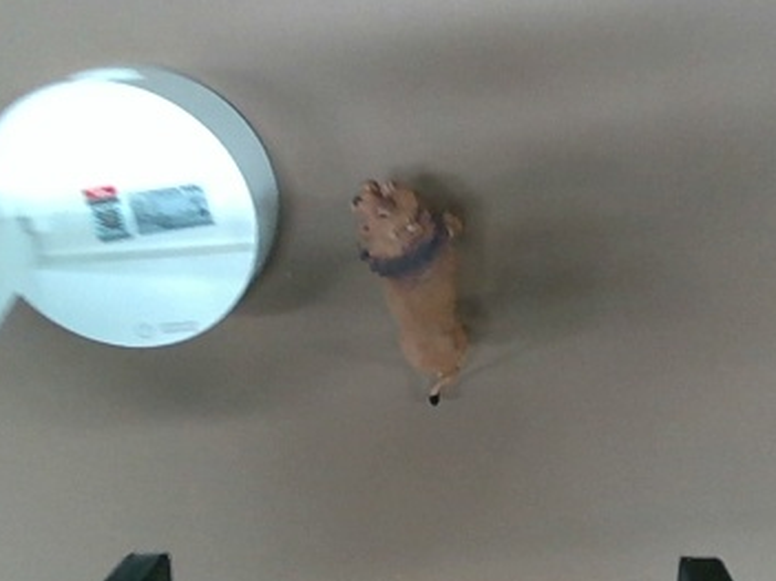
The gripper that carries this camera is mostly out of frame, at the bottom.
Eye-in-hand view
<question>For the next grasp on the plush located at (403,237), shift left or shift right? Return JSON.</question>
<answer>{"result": "left"}</answer>
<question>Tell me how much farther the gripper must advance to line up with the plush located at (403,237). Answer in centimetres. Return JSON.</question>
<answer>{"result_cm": 15.2}</answer>
